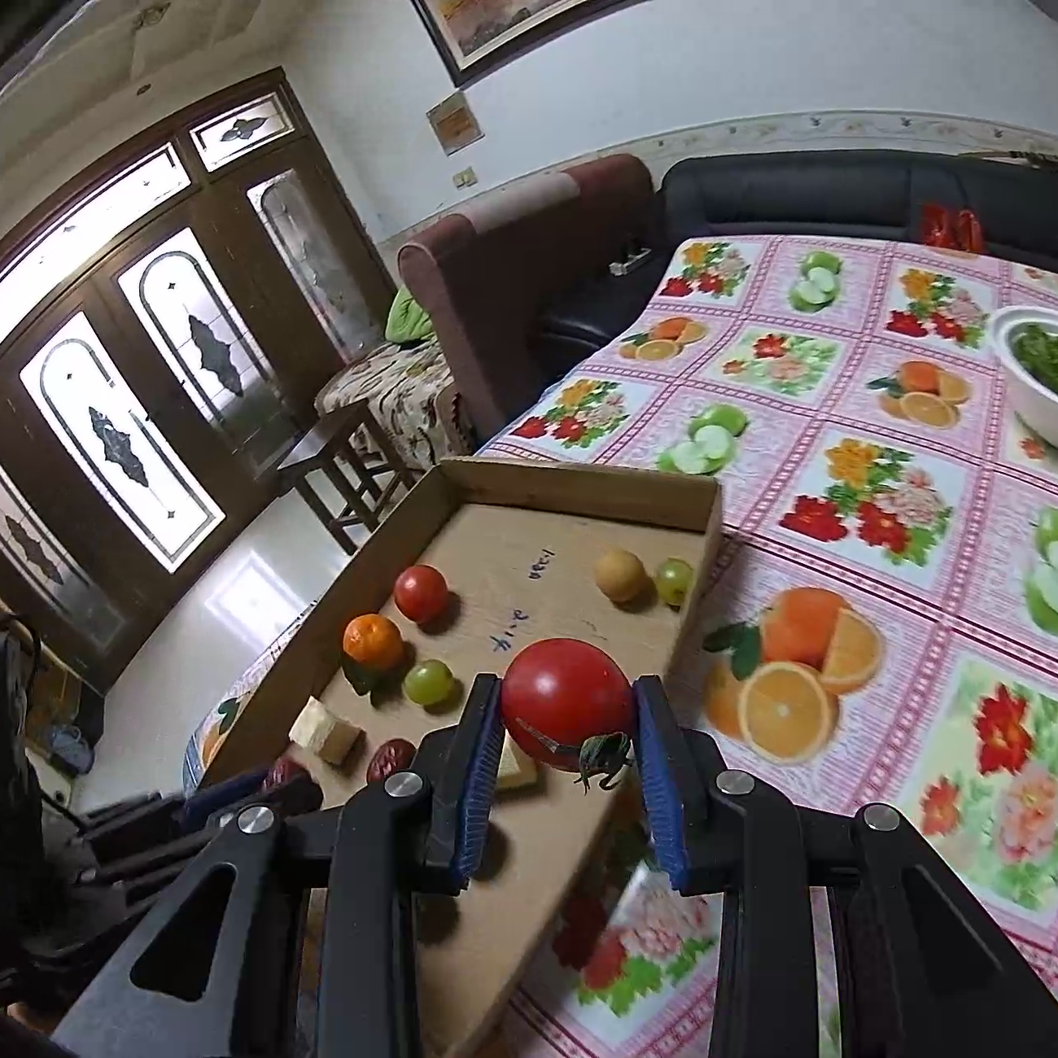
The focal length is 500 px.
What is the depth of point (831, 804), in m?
0.159
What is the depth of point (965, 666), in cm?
16.8
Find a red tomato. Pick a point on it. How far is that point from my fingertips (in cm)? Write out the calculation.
Where the fingertips would meet: at (568, 699), depth ≈ 12.9 cm
Red tomato: at (561, 688), depth ≈ 10.6 cm
Ahead = object depth − fingertip depth = 10.6 − 12.9 = -2.3 cm
Right of the fingertips ≈ -0.2 cm
Down from the fingertips ≈ -0.9 cm
Distance = √(ahead² + right² + down²) = √((-2.3)² + (-0.2)² + (-0.9)²) = 2.5 cm
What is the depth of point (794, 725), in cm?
18.8
